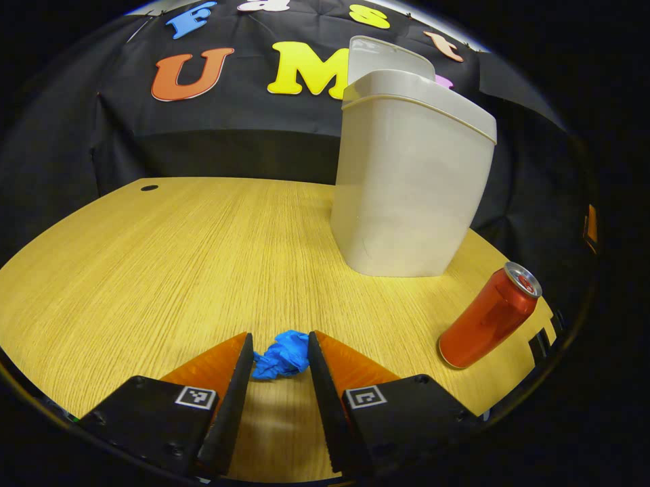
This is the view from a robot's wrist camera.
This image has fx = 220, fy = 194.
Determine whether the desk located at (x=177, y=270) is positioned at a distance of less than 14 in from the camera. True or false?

true

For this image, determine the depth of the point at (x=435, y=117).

The point at (x=435, y=117) sits about 175 mm away.

